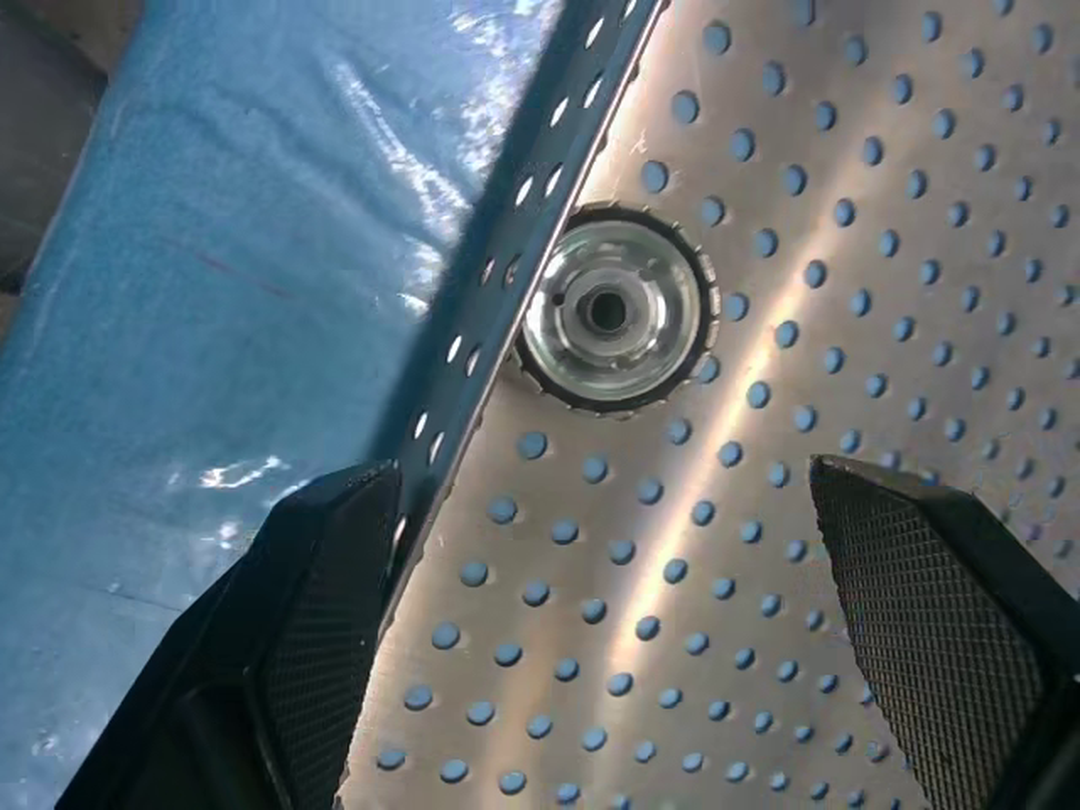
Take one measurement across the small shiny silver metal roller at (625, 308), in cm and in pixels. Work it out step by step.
Physical size: about 5.9 cm
Edges: (577, 407), (667, 225)
Size in the image = sqrt((667 - 577)^2 + (407 - 225)^2) = 203 px
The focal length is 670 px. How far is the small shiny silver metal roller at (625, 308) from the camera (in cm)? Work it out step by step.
Distance from the camera = focal length * physical size / size in the image = 670 * 5.9 / 203 = 19.5 cm
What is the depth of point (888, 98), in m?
0.209
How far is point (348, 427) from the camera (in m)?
0.186
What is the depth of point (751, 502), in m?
0.221
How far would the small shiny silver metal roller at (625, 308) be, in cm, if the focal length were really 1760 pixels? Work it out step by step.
Distance from the camera = focal length * physical size / size in the image = 1760 * 5.9 / 203 = 51.2 cm
